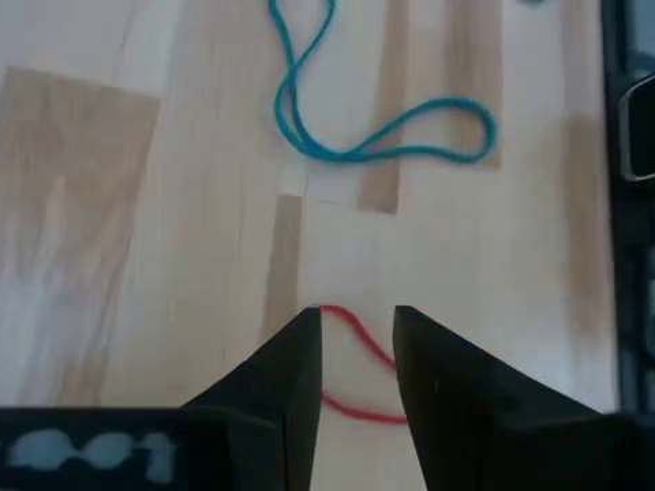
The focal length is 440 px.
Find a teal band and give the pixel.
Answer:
[351, 156]

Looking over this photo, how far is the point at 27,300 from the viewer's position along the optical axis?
0.12 m

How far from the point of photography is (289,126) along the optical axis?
0.520 feet

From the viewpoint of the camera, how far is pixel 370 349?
150mm

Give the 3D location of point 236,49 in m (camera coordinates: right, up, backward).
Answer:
(-0.033, 0.070, -0.159)

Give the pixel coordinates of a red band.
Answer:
(354, 360)

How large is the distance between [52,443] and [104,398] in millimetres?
104

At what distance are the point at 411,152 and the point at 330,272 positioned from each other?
58 mm

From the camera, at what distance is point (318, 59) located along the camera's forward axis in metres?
0.17

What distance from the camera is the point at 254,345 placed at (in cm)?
14.0

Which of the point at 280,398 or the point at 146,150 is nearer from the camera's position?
the point at 280,398

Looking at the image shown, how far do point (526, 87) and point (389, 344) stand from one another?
5.03 inches

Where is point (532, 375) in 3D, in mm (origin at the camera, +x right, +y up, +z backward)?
(77, -49, -165)

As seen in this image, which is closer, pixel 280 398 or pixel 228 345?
pixel 280 398

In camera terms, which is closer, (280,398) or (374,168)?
(280,398)

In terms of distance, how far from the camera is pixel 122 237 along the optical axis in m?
0.14

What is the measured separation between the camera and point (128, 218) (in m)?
0.14

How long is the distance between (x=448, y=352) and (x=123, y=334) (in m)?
0.10

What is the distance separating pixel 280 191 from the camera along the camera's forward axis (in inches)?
6.00
